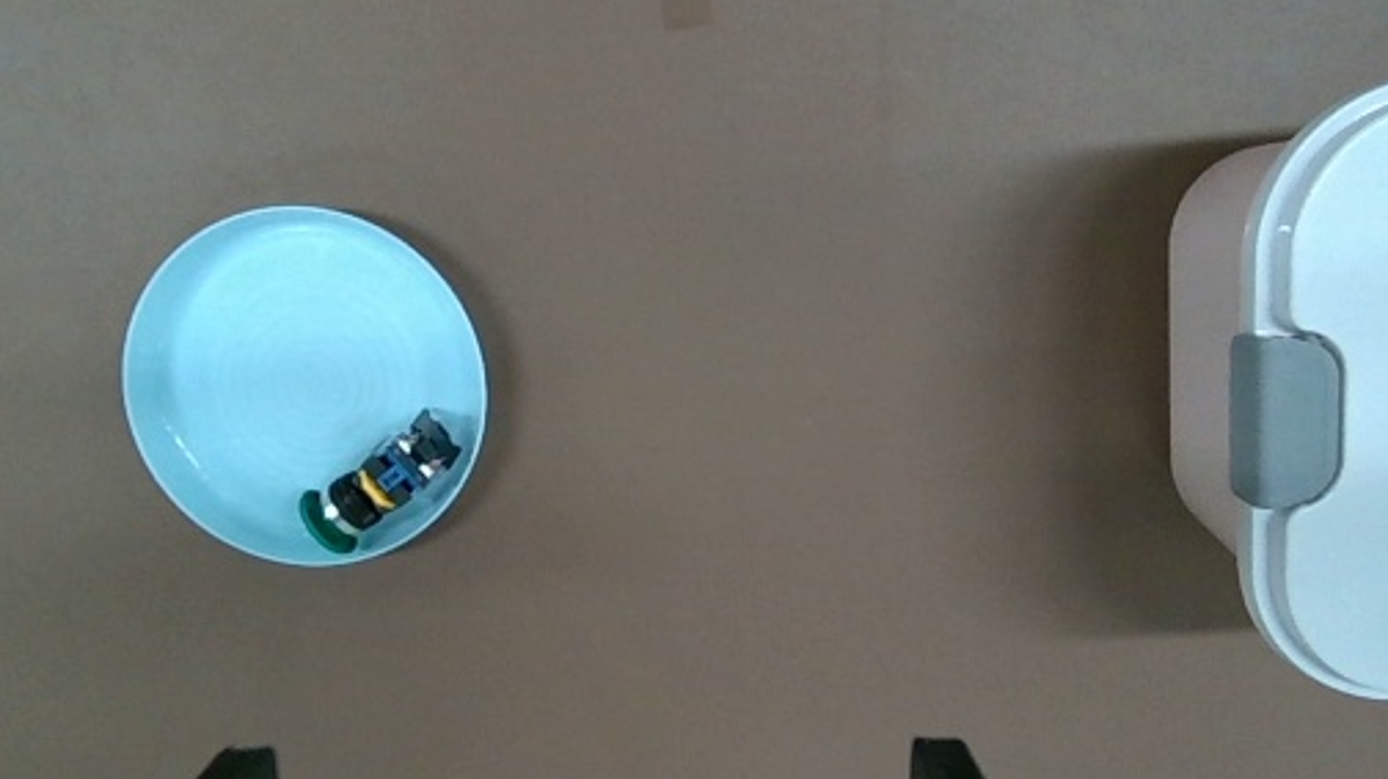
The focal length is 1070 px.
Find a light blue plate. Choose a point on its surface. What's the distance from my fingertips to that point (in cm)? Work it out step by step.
Where the fingertips would meet: pixel (602, 762), depth ≈ 16.4 cm
Light blue plate: pixel (290, 339), depth ≈ 54.7 cm
Ahead = object depth - fingertip depth = 54.7 - 16.4 = 38.3 cm
Right of the fingertips ≈ -18.4 cm
Down from the fingertips ≈ -7.2 cm
Total distance = √(ahead² + right² + down²) = √(38.3² + (-18.4)² + (-7.2)²) = 43.1 cm
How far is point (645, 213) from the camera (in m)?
0.532
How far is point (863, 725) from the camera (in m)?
0.577
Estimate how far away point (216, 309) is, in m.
0.544
